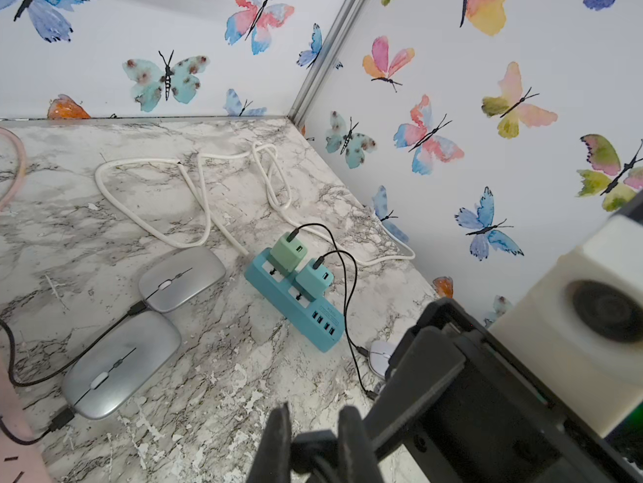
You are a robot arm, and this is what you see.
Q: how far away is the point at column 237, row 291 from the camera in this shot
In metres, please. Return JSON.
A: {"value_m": 0.452}
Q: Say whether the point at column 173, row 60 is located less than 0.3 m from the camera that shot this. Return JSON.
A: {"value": false}
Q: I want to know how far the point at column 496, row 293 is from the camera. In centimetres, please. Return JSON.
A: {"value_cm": 73.0}
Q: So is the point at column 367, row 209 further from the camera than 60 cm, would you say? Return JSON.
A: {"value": true}
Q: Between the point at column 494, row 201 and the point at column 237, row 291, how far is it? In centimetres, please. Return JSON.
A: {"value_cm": 53.9}
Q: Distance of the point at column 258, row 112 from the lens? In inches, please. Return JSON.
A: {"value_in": 31.3}
